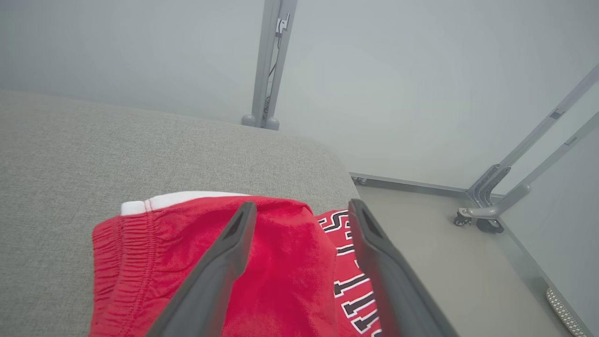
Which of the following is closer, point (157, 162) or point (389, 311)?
point (389, 311)

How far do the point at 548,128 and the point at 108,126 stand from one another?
1000 mm

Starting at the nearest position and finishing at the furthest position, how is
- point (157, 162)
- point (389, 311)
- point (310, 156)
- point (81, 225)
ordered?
point (389, 311)
point (81, 225)
point (157, 162)
point (310, 156)

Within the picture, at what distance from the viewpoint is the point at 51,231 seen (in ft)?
0.612

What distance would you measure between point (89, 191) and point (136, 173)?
0.045 meters

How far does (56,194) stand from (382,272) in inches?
11.50

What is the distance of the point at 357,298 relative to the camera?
19.4cm

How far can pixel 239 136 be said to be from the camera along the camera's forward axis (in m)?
0.361

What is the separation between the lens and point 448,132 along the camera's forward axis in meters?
0.692

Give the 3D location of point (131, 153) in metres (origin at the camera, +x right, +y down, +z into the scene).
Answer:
(-0.201, -0.041, 0.272)

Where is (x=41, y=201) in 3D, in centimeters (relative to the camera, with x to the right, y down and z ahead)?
(-23.7, 1.2, 20.1)

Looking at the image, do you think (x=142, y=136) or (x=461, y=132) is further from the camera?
(x=461, y=132)

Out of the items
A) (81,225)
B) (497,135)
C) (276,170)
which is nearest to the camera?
(81,225)

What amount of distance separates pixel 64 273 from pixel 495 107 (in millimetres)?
940

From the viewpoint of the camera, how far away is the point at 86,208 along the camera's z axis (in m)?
0.208

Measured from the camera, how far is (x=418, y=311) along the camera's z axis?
60mm

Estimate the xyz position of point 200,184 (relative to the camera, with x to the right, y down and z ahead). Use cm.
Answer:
(-11.4, -0.4, 26.4)

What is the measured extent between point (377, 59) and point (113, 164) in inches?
22.15

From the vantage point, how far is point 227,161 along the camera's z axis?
307 millimetres

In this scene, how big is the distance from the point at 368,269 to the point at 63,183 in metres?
0.295

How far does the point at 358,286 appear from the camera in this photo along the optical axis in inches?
7.91

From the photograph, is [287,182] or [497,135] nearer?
[287,182]

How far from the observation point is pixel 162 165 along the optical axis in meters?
0.270
